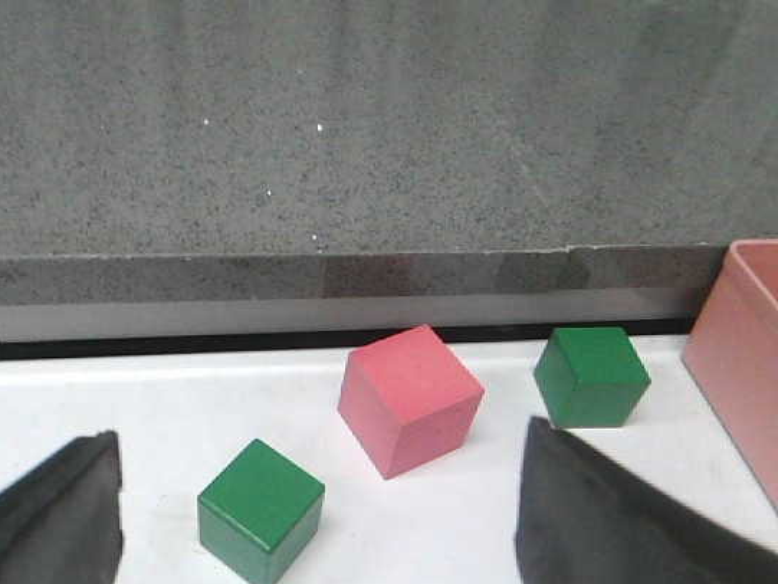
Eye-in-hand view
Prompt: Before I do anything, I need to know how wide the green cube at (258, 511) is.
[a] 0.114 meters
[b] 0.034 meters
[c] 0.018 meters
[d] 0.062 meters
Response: d

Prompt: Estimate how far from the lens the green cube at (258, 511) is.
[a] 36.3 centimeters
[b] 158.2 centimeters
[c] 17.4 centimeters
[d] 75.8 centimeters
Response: a

